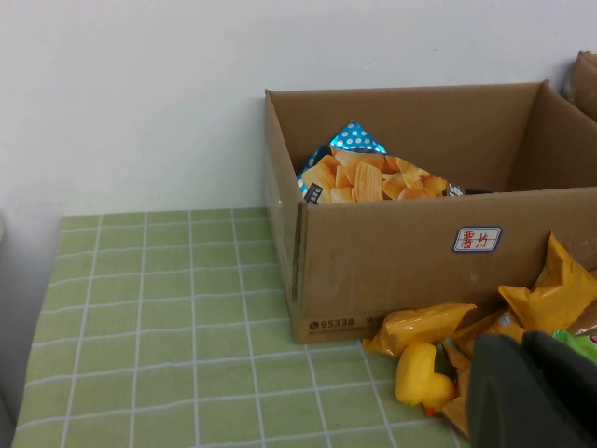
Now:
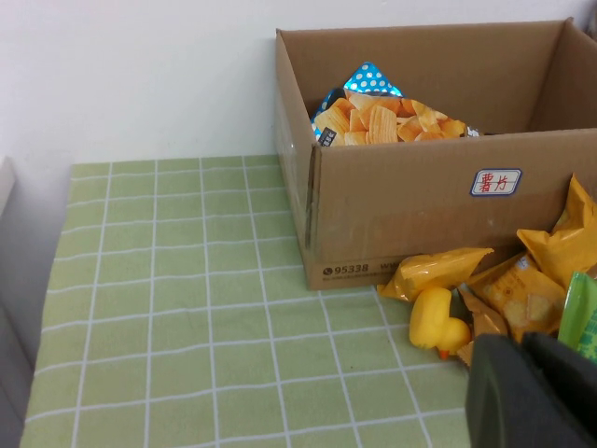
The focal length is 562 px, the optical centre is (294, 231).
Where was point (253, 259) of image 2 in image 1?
[240, 312]
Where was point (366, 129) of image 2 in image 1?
[351, 185]
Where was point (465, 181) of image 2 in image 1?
[448, 238]
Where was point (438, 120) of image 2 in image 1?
[421, 177]
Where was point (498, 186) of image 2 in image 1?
[479, 243]
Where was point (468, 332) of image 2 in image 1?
[453, 389]
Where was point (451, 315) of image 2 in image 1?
[435, 371]
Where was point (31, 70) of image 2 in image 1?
[25, 125]
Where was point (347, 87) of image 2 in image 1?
[333, 144]
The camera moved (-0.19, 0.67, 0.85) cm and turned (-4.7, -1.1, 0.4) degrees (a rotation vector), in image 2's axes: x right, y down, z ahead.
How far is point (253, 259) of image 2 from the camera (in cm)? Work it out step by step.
In image 1: (240, 312)
Lens distortion: small
Without the rotation = (240, 312) rotated by (4.7, 1.1, -0.4) degrees = (252, 266)
Parallax in y = 266 - 259 = 7 px, too small to triangulate
Depth: about 52.9 cm
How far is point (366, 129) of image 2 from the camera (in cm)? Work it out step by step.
In image 1: (351, 185)
Lens distortion: small
Without the rotation = (351, 185) rotated by (4.7, 1.1, -0.4) degrees = (362, 138)
Parallax in y = 138 - 129 = 9 px, too small to triangulate
Depth: about 54.4 cm
